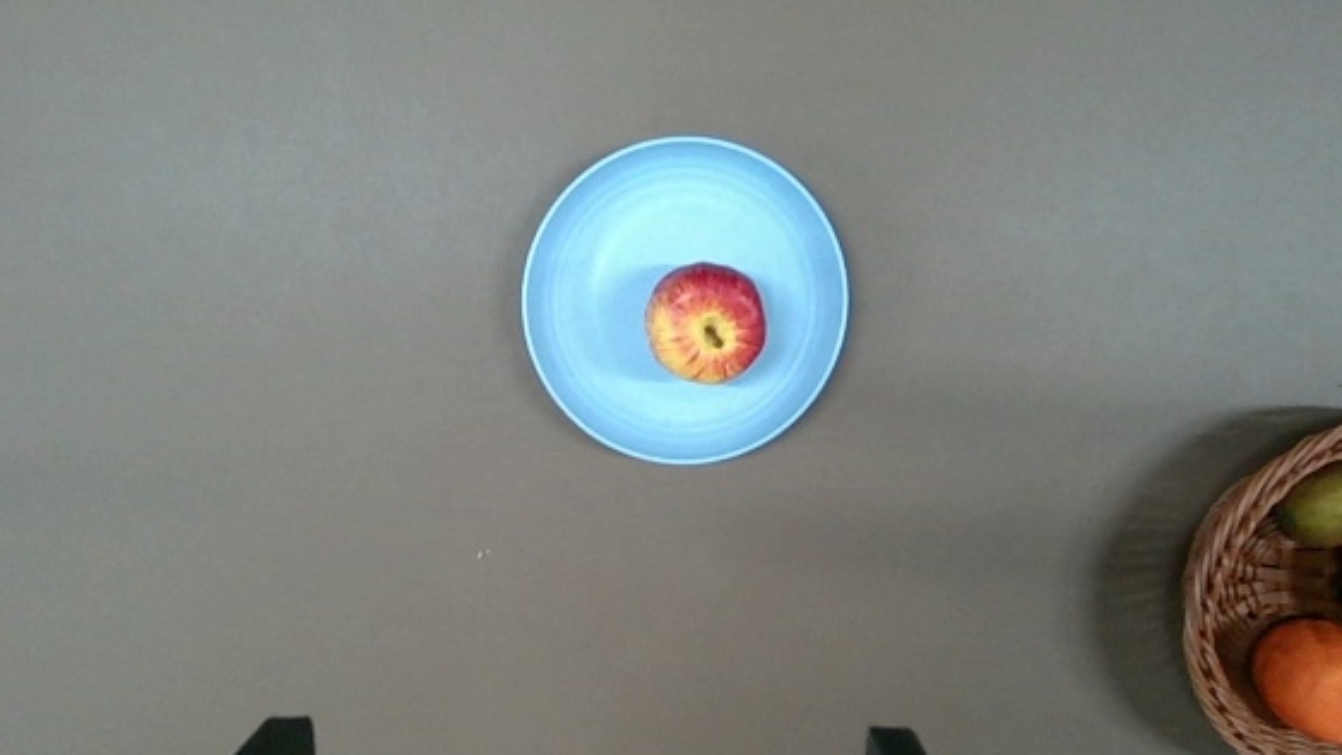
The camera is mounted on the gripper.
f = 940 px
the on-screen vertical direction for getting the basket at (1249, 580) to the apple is up
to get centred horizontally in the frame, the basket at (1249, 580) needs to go left.
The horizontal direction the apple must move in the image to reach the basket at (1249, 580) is right.
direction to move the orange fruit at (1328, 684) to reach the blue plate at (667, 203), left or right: left
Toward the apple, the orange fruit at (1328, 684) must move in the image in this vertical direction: up.
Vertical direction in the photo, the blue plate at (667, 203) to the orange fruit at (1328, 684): down.
